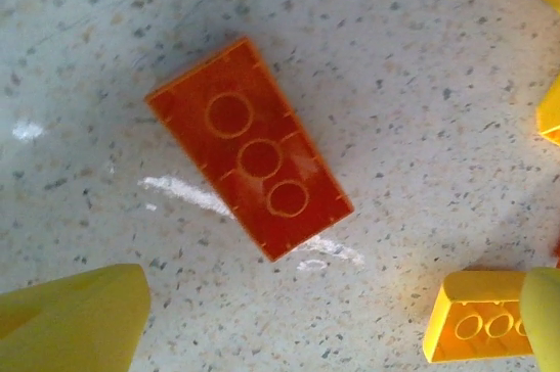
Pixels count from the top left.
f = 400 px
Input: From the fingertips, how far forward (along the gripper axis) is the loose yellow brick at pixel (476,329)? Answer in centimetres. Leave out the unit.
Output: 4.6
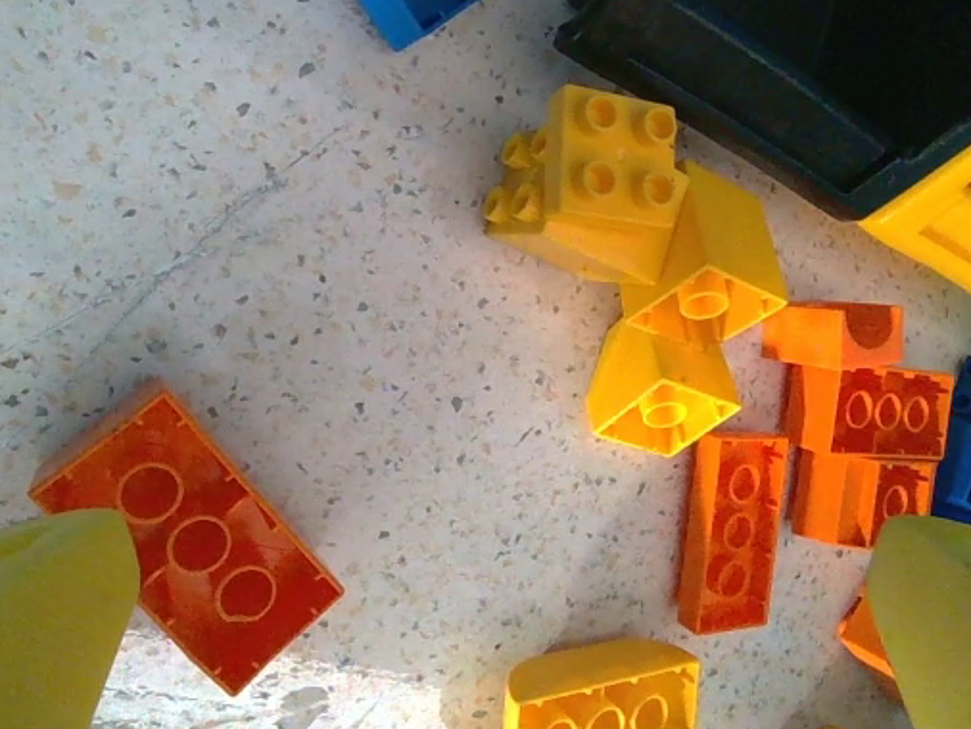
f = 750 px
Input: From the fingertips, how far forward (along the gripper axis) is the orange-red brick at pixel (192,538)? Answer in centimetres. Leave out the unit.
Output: 4.8
